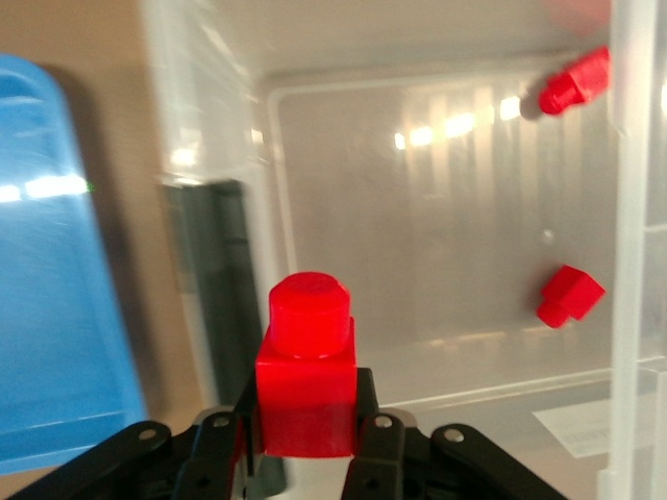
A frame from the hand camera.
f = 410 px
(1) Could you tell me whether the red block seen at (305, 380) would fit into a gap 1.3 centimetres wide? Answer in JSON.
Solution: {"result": false}
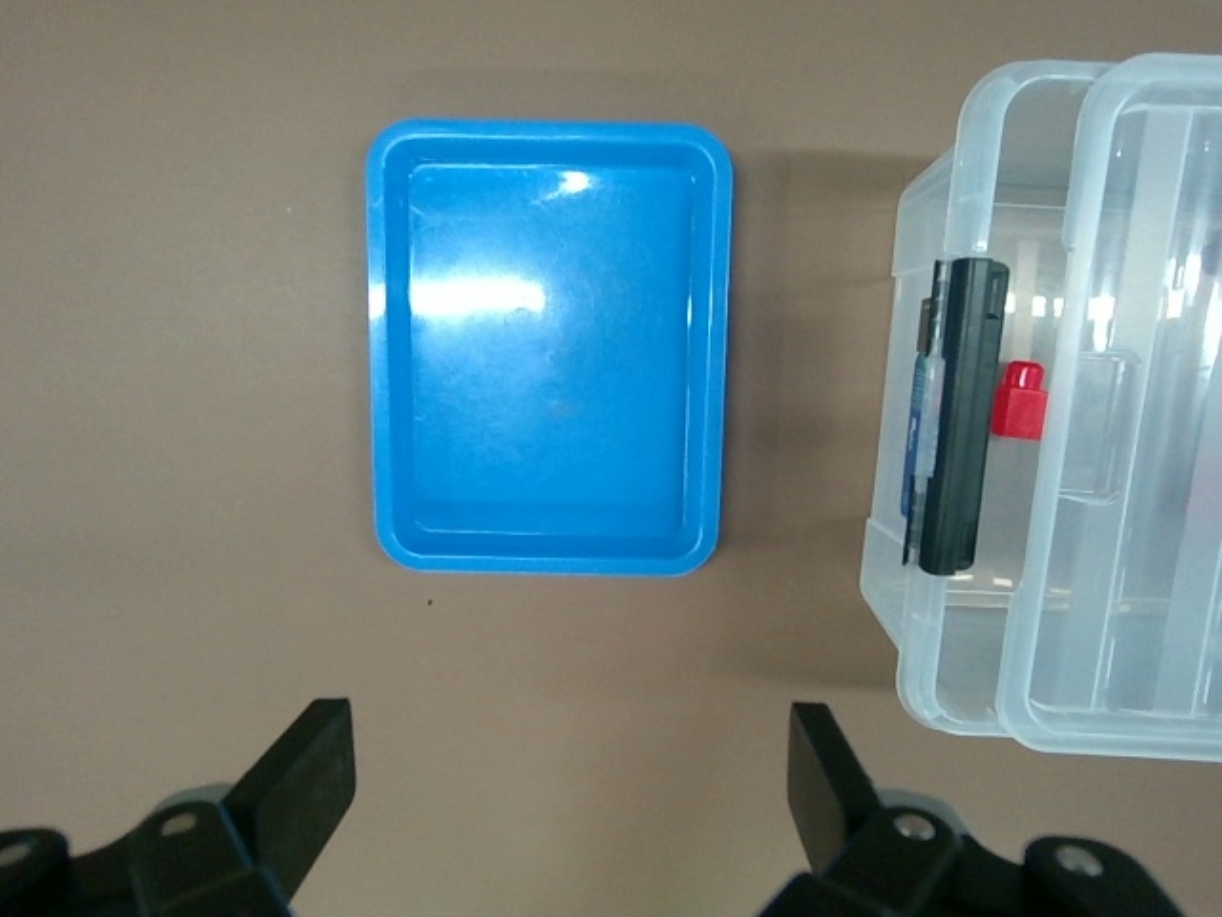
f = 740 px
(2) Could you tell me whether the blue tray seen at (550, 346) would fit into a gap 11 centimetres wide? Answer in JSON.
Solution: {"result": false}
